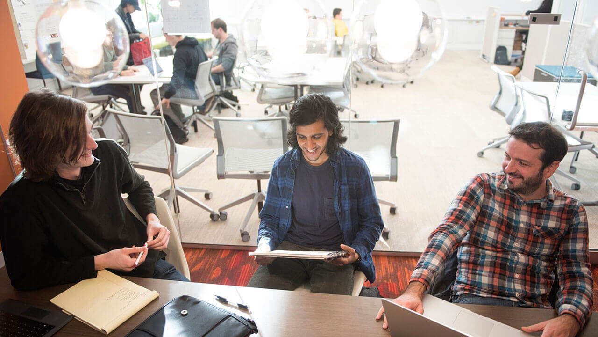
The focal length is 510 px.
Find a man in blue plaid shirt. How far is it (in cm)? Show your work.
Position in the image: (317, 207)
Edges: (314, 291), (321, 95)
Size in the image = sqrt((321 - 314)**2 + (291 - 95)**2) = 196 px
Real size ~ 70.4 cm
Distance from the camera = focal length * real size / size in the image = 510 * 70.4 / 196 = 183.2 cm
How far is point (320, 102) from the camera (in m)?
1.82
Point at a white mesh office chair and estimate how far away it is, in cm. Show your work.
Position in the image: (248, 155)
Edges: (241, 238), (254, 119)
Size in the image = sqrt((254 - 241)**2 + (238 - 119)**2) = 120 px
Real size ~ 61.1 cm
Distance from the camera = focal length * real size / size in the image = 510 * 61.1 / 120 = 259.7 cm
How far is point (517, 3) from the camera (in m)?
2.30
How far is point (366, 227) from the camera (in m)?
1.82
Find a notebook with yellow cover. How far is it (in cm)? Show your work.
Position in the image: (104, 301)
Edges: (49, 301), (157, 296)
Size in the image = sqrt((157 - 49)**2 + (301 - 296)**2) = 108 px
Real size ~ 30.4 cm
Distance from the camera = focal length * real size / size in the image = 510 * 30.4 / 108 = 143.6 cm
